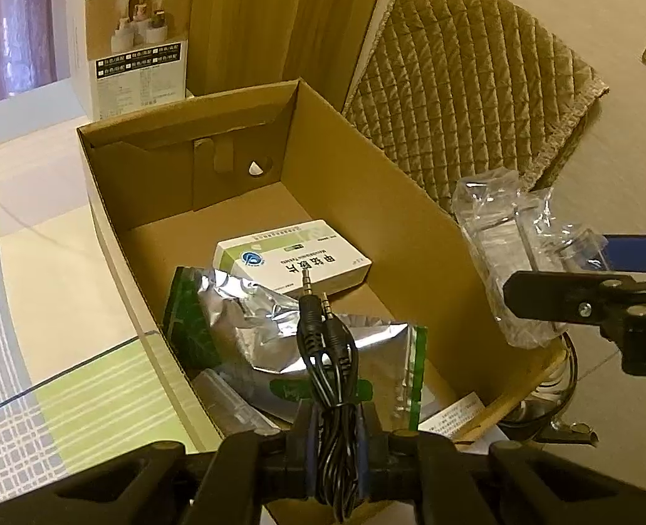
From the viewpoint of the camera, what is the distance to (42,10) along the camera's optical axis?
108.2 cm

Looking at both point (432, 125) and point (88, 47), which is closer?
point (88, 47)

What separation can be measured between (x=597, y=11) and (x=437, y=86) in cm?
31.4

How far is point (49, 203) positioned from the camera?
0.428 m

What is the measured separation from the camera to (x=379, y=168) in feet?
1.210

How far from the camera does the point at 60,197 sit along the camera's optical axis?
437mm

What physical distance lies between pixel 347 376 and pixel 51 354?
286mm

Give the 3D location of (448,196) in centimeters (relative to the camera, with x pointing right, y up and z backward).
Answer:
(22.2, 11.9, -80.6)

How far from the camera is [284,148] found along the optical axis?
474mm

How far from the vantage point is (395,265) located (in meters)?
0.394

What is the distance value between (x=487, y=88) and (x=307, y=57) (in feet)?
1.221

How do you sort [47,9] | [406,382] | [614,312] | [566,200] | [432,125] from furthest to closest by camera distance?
[47,9] → [432,125] → [566,200] → [406,382] → [614,312]

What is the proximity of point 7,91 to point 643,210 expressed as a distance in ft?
5.582

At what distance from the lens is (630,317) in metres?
0.112

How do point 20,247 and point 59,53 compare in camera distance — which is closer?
point 20,247

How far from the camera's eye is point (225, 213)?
0.464 metres

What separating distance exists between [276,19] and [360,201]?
1.748 ft

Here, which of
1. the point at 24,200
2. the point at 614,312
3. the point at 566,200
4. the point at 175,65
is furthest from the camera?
the point at 566,200

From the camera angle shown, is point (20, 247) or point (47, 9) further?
point (47, 9)

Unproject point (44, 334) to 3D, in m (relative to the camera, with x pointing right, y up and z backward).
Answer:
(-0.233, -0.056, -0.339)

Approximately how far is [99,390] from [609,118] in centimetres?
75.2

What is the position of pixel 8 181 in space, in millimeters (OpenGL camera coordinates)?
(-353, 98, -435)

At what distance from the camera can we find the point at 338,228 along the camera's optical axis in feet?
1.471
